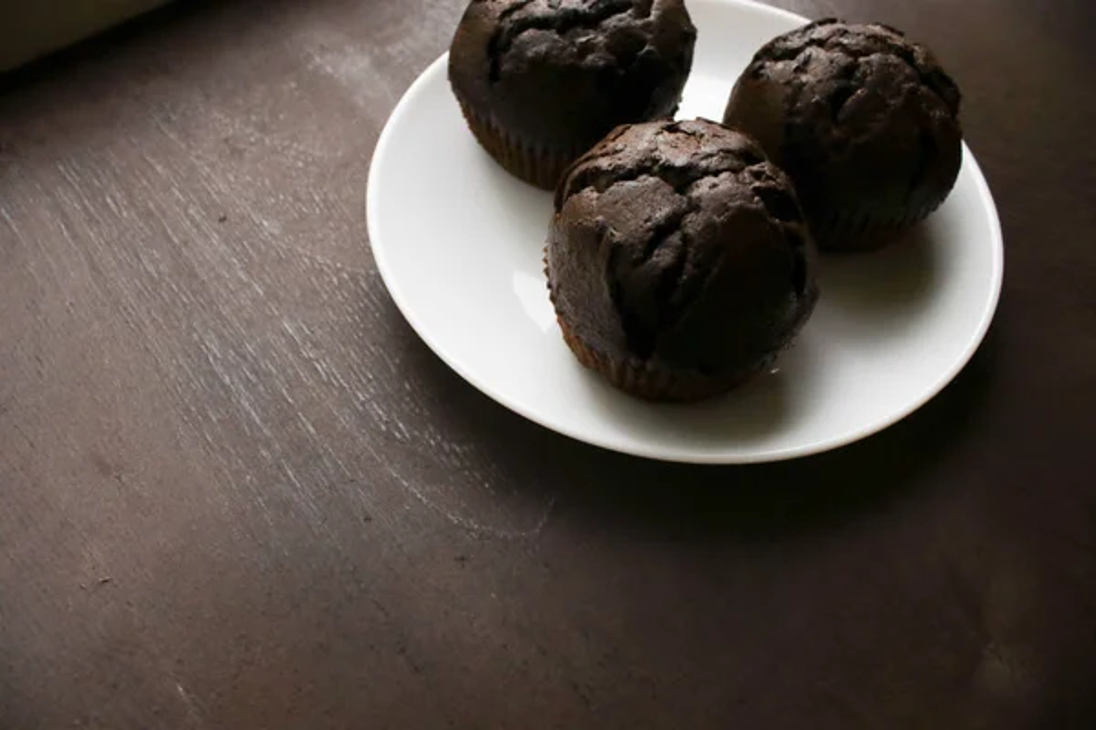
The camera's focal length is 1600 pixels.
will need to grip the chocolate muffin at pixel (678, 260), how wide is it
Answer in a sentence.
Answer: Measured across, the chocolate muffin at pixel (678, 260) comes to 7.2 cm.
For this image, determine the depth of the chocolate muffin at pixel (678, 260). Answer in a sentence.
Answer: The range from the camera to the chocolate muffin at pixel (678, 260) is 41.2 cm.
